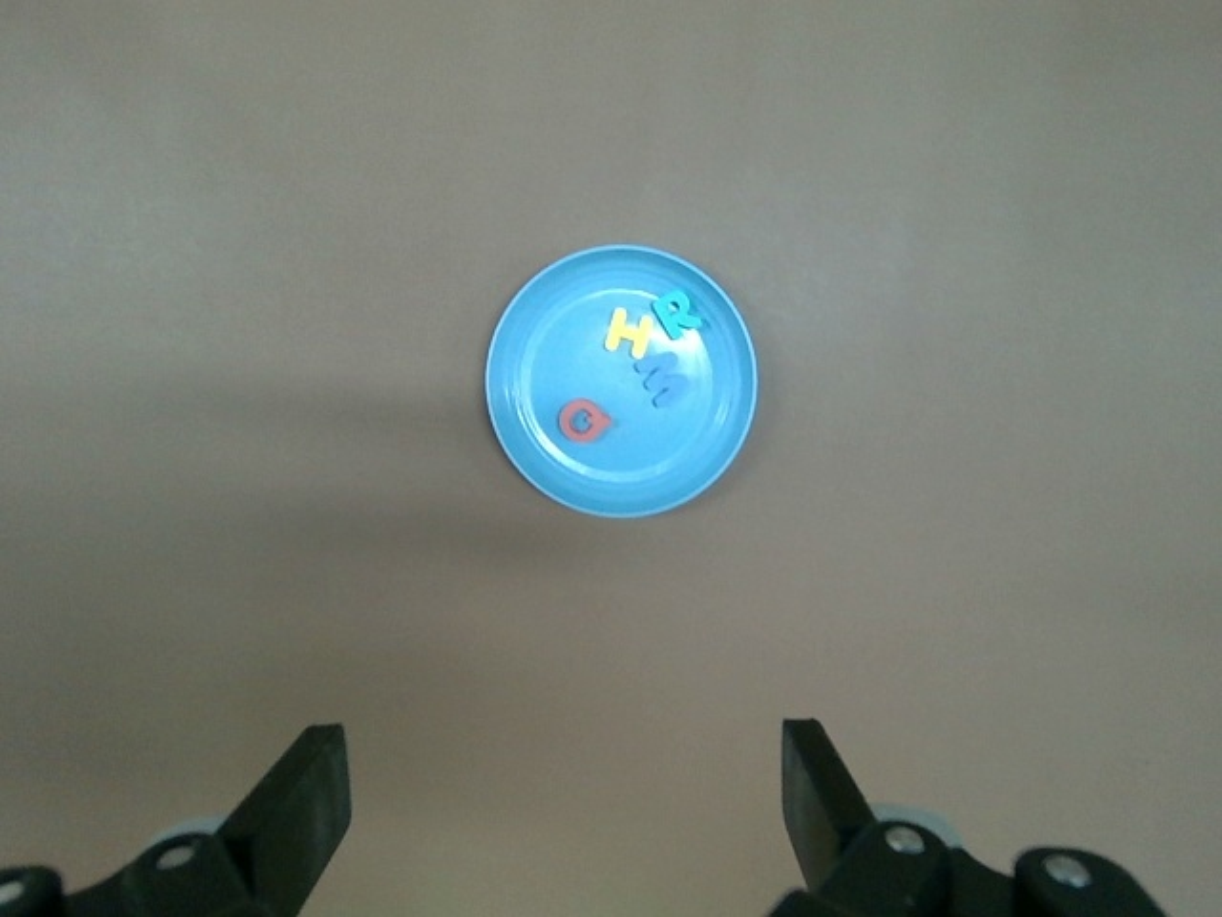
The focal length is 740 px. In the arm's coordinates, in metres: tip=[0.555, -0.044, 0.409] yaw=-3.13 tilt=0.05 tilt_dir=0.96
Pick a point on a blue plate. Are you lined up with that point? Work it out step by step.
Blue plate: at (621, 358)
Where the gripper would land: (612, 455)
Gap right in the picture: about 0.008 m
Gap up in the picture: about 0.073 m
Picture right, in the arm's axes = (cos(yaw), sin(yaw)) = (cos(-3.13), sin(-3.13)) = (-1.000, -0.012)
Picture up, in the arm's axes = (-sin(yaw), cos(yaw)) = (0.012, -1.000)
Move = gap right * picture right + gap up * picture up = 0.008 * (-1.000, -0.012) + 0.073 * (0.012, -1.000) = (-0.007, -0.073) m
New position = tip + move = (0.555, -0.044) + (-0.007, -0.073) = (0.548, -0.117) m
Length of the move = sqrt((-0.007)^2 + (-0.073)^2) = 0.073 m
Lined up (within 0.02 m)? 0.073 >= 0.02, so no
